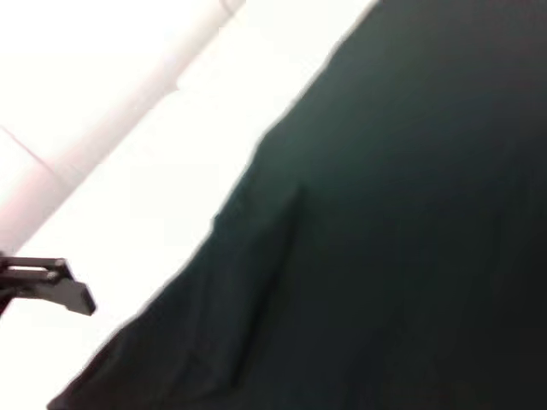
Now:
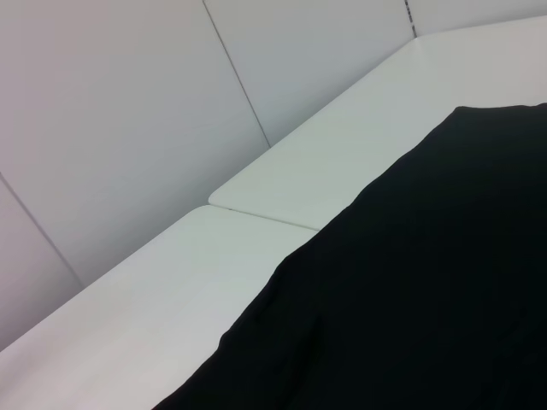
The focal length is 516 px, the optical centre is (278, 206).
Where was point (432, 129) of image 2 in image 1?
out of view
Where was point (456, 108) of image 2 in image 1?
out of view
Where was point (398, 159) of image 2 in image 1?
[368, 13]
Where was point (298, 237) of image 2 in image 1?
[274, 111]
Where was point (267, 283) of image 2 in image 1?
[248, 159]
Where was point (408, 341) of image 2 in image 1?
[385, 191]
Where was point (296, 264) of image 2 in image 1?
[274, 137]
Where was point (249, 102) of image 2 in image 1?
out of view
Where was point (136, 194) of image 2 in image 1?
[105, 90]
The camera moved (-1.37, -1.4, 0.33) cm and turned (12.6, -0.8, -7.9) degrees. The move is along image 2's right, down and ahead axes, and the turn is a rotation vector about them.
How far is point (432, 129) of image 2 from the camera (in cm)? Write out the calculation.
Match in image 1: out of view, so can't triangulate
Estimated depth ≈ 68.6 cm
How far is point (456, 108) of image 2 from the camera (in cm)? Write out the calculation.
Match in image 1: out of view, so can't triangulate
Estimated depth ≈ 71.1 cm
